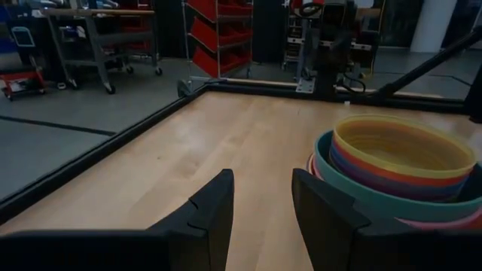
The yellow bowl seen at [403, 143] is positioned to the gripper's right.
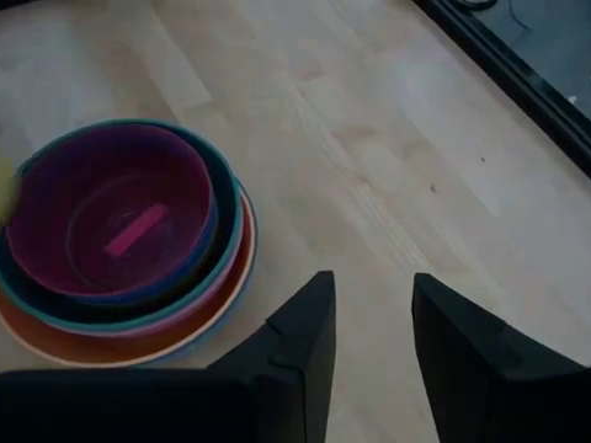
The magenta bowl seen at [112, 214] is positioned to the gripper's left.
